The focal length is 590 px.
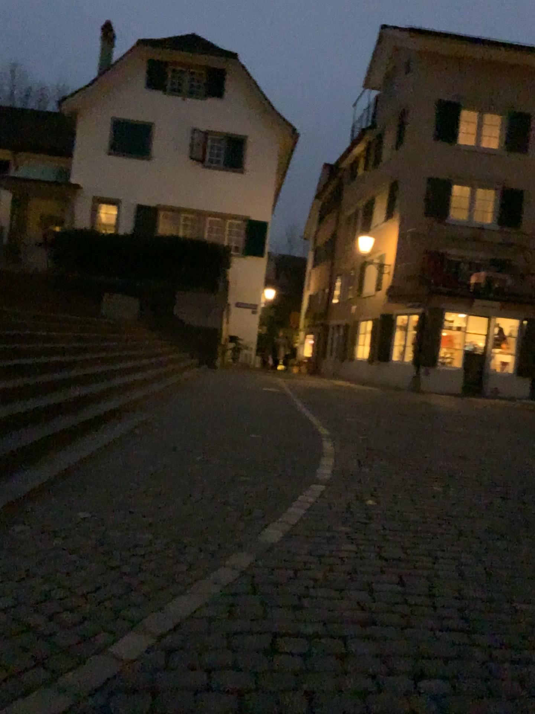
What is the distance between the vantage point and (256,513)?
432cm

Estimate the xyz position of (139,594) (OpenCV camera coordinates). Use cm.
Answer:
(-61, 117, 285)

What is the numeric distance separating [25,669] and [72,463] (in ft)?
8.86

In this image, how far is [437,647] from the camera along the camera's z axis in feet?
8.59

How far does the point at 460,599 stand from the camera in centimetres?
313

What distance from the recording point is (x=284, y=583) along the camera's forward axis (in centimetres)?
316

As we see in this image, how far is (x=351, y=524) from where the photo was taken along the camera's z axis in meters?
4.24

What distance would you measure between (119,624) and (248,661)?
0.59 metres

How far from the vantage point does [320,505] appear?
4.67 meters

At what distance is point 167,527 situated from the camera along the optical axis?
12.4 ft

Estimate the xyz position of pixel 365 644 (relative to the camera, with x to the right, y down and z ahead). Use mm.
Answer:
(429, 1283, 2588)

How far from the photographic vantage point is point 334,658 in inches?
96.9

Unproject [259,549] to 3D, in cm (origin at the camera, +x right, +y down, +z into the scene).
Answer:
(-4, 122, 362)

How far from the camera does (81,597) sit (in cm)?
274
